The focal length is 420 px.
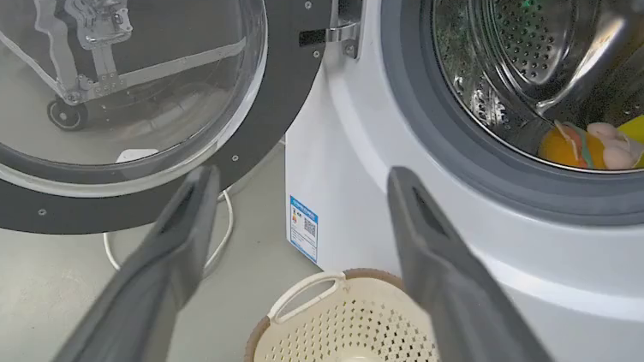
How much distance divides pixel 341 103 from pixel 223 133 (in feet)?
0.645

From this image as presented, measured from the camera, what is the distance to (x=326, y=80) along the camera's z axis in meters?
0.522

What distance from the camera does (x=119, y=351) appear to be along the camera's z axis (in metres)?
0.063

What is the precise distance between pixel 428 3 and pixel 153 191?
361mm

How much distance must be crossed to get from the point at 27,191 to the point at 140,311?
40.7cm

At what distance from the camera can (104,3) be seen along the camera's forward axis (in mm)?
296

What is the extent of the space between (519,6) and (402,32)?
37.8 centimetres

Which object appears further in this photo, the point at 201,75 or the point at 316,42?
the point at 316,42

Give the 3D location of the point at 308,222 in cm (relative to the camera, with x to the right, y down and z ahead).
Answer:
(-2.3, 6.6, 68.3)

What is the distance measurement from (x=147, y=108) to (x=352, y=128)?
0.264 meters

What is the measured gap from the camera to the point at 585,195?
0.378 m

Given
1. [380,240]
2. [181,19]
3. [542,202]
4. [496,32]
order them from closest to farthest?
[181,19] < [542,202] < [380,240] < [496,32]

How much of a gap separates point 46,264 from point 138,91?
1.892 feet

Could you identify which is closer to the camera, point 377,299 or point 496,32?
point 377,299

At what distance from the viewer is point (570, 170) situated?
0.421m

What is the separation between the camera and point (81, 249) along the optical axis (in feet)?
2.513

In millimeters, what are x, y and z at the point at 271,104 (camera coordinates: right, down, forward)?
(-57, -85, 462)

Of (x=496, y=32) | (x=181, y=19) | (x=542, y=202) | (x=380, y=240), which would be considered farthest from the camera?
(x=496, y=32)

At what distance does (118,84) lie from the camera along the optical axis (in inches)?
12.88

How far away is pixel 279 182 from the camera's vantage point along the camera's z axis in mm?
951

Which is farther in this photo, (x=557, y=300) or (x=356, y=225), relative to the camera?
(x=356, y=225)

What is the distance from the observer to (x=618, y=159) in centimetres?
52.8

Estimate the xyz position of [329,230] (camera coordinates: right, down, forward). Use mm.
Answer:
(9, 75, 646)
